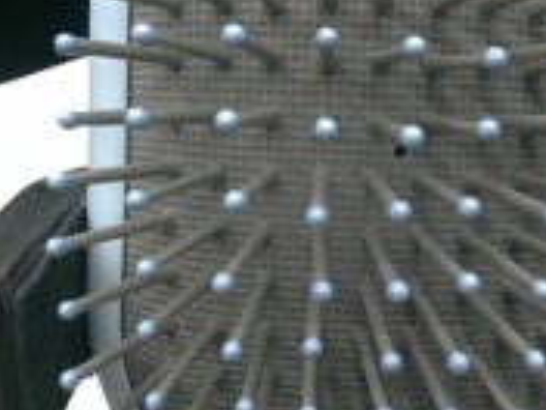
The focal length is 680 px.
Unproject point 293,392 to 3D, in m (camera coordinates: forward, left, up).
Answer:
(0.089, -0.003, -0.025)

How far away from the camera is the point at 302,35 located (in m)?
0.08

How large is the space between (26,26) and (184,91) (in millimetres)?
1197

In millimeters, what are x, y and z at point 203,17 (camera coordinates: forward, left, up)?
(83, 9, 23)

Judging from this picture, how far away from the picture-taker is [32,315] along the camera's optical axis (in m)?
0.08

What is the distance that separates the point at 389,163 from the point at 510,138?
1.5 cm

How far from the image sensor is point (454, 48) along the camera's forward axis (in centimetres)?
8.0

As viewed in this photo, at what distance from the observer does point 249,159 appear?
3.32 inches

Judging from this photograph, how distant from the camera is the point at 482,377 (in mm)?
80

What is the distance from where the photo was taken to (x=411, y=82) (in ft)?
0.26

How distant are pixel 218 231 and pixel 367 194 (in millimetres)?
19

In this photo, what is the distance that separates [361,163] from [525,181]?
0.02 meters

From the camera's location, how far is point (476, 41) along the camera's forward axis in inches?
3.16

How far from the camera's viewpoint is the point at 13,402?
0.243ft

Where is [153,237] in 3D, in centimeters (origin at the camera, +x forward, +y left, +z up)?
(8.7, 1.5, -0.4)

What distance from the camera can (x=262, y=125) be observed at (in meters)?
0.08

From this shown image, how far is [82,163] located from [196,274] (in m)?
0.38
